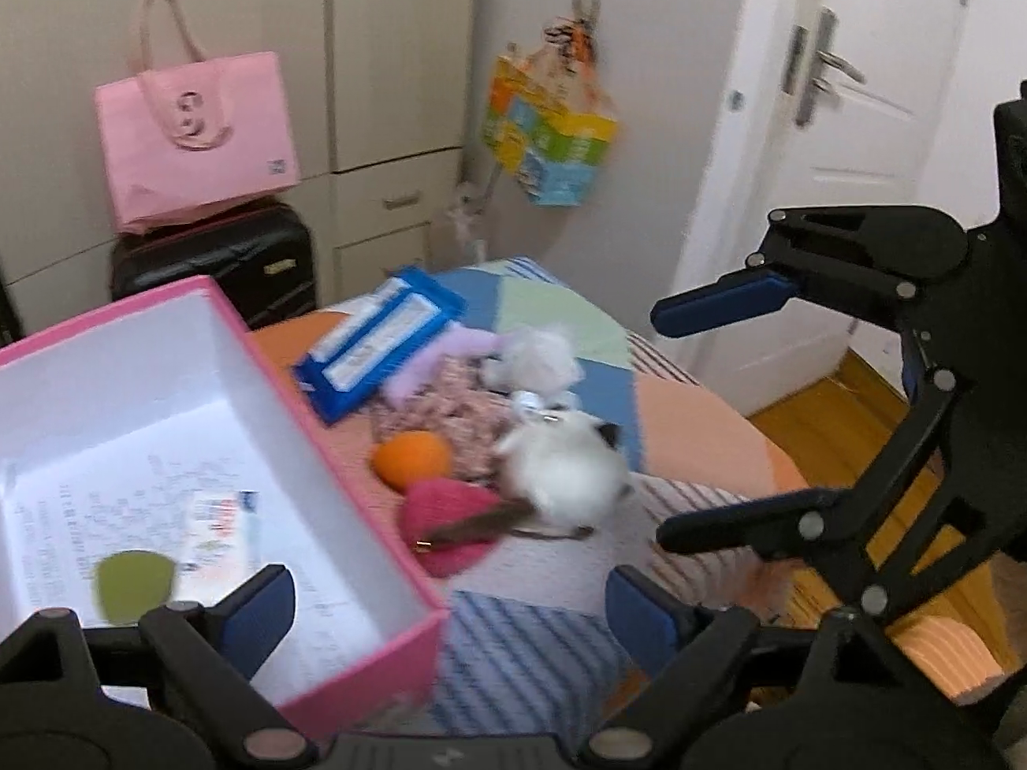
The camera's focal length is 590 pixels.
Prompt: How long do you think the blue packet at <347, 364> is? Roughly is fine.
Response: around 132 millimeters

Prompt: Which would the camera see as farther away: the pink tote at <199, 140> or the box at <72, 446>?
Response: the pink tote

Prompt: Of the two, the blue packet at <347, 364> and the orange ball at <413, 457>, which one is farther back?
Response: the blue packet

